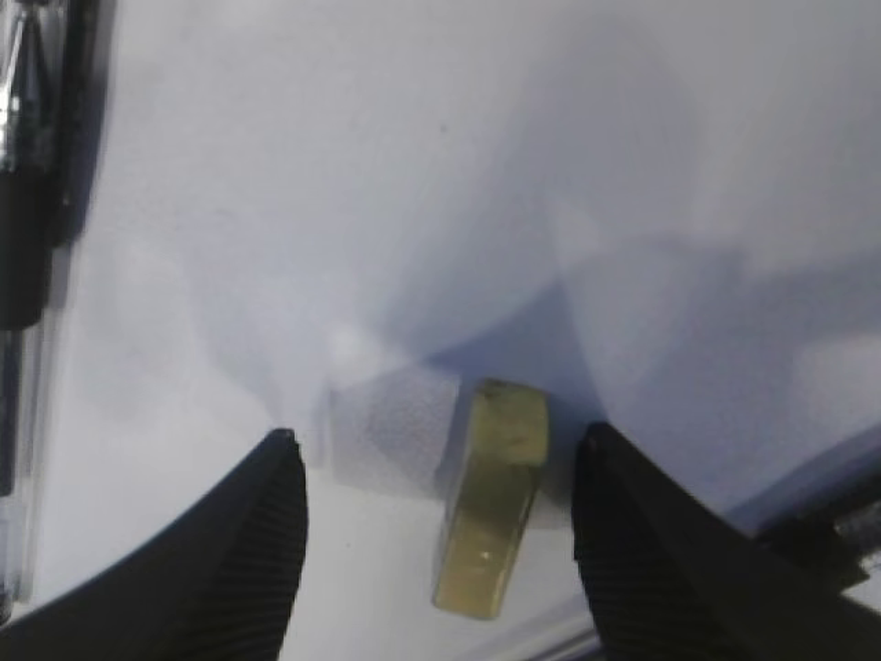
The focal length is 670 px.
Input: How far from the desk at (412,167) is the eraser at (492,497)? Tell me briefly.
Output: Just about 2.1 inches.
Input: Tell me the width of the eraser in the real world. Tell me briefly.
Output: Looks like 0.5 inches.
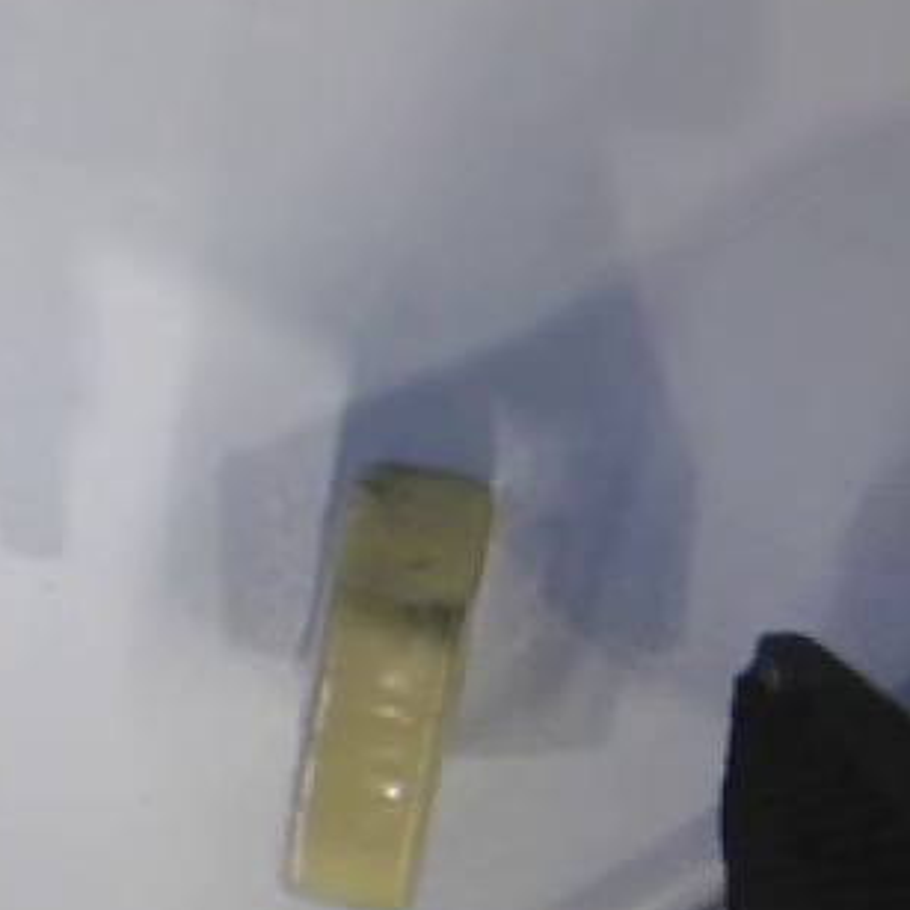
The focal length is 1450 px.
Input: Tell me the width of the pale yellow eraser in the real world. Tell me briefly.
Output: Looks like 0.5 inches.
